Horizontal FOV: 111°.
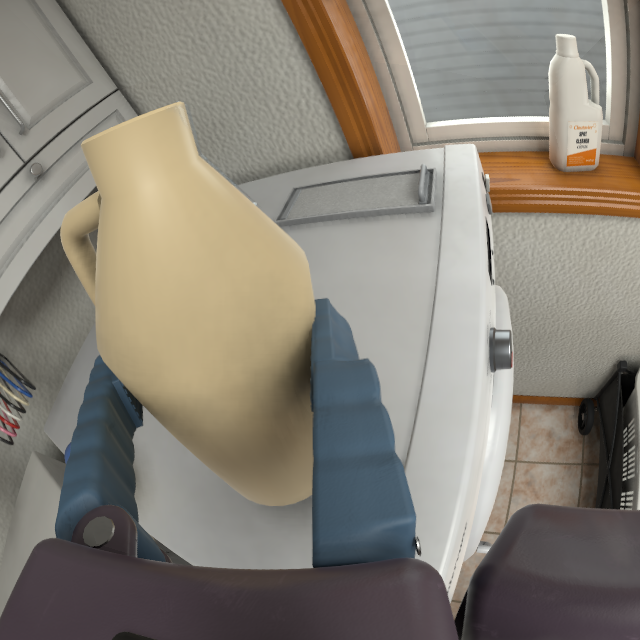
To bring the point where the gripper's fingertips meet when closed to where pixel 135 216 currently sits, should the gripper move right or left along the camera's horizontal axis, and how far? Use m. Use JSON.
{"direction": "left", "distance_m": 0.063}

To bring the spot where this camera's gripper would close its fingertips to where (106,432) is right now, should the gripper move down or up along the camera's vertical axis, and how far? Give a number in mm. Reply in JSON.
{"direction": "down", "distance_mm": 40}

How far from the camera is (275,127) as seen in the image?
0.605 meters

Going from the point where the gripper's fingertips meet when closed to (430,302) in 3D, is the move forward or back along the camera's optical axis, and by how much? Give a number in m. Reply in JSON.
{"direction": "forward", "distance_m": 0.145}

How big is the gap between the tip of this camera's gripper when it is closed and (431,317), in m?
0.178

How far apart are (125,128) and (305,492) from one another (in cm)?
25.6

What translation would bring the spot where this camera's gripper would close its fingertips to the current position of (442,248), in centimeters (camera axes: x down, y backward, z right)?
(-9.0, -17.5, 14.8)

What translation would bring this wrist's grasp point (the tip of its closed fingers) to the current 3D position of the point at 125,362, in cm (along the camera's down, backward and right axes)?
(1.2, 7.9, -7.5)

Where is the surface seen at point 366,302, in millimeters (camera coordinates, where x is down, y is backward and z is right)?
(-20, -373, 53)

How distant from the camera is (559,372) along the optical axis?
105.1 centimetres

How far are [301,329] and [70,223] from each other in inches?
5.33

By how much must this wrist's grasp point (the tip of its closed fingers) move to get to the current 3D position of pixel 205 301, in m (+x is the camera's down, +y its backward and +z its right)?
(-0.011, 0.082, -0.038)

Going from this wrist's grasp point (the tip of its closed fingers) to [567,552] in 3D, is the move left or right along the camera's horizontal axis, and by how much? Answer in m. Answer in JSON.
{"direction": "right", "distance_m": 0.057}

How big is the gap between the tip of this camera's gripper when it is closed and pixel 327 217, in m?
0.333

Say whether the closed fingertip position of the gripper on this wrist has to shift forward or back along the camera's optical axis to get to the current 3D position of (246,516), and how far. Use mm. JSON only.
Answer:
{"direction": "forward", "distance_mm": 85}

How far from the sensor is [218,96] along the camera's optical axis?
1.838 ft

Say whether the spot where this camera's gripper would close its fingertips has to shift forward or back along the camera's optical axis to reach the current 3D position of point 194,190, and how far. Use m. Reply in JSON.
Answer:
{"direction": "back", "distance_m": 0.086}

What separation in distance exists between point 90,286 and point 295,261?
13.4 centimetres

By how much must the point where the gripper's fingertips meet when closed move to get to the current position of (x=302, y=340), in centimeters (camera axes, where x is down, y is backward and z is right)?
(0.4, 4.6, -0.6)

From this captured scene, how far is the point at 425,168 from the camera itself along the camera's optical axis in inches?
17.07
